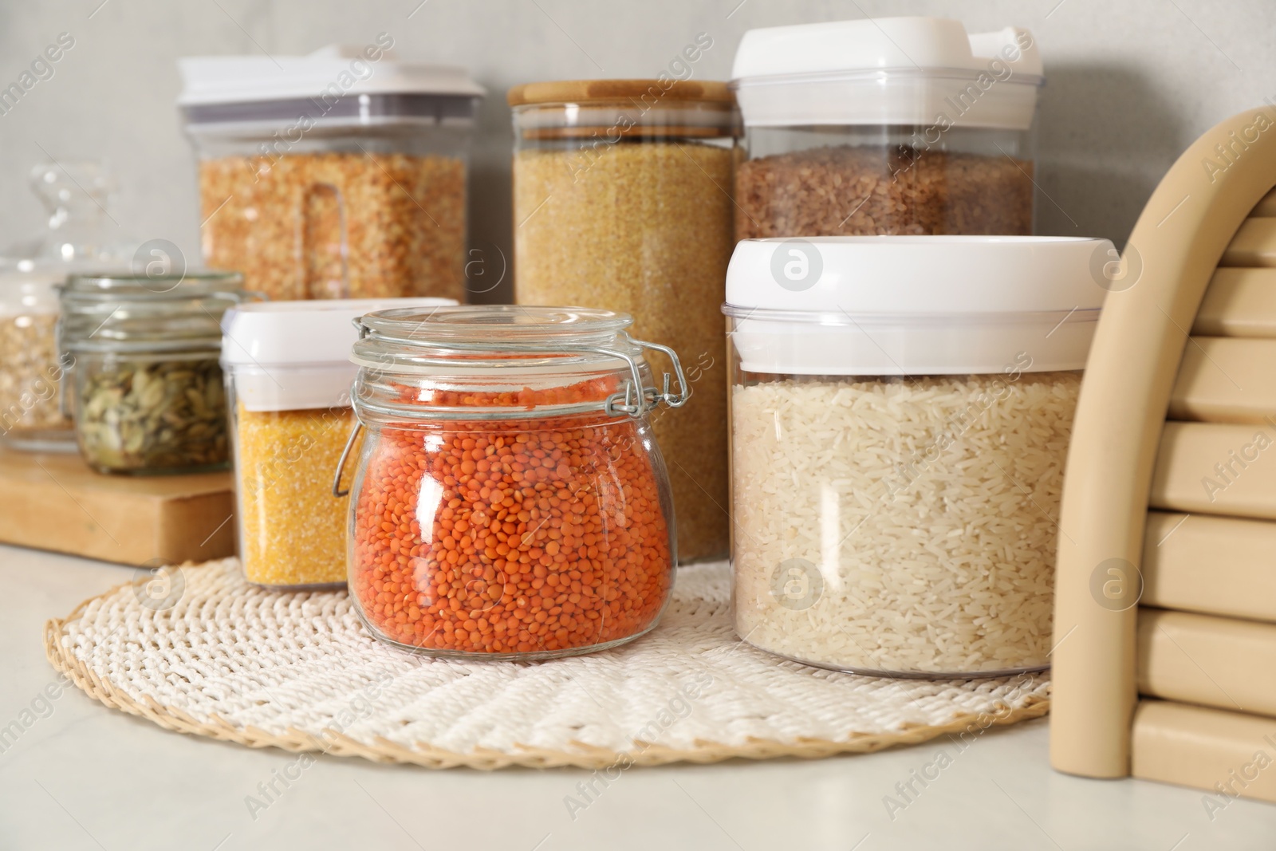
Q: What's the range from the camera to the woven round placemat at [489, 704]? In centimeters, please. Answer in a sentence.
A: I'd say 60.7 cm.
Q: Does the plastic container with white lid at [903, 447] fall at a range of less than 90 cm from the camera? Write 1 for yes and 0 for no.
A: 1
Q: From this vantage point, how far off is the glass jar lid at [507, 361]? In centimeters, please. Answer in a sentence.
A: It's 64.7 cm away.
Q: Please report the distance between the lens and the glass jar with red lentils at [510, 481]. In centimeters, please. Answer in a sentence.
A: The camera is 64.0 cm from the glass jar with red lentils at [510, 481].
